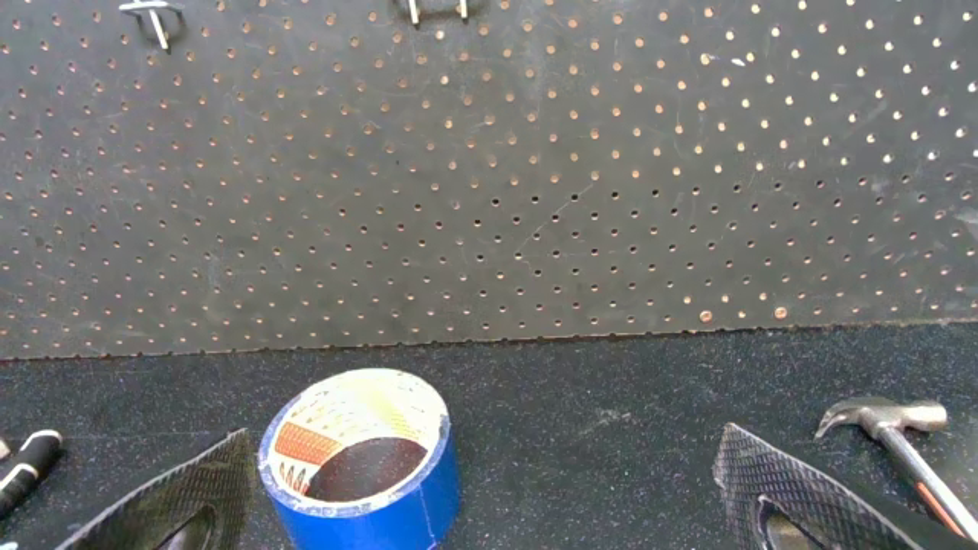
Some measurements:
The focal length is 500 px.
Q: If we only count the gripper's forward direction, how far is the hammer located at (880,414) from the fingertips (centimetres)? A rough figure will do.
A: 13 centimetres
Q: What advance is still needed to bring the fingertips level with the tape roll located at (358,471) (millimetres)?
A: 130 millimetres
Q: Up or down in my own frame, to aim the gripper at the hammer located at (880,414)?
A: down
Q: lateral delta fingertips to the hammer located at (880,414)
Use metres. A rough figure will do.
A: right: 0.21 metres
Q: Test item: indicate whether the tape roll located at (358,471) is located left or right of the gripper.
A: left
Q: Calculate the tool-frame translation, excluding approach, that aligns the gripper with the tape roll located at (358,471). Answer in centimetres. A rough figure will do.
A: left: 8 centimetres, then down: 16 centimetres
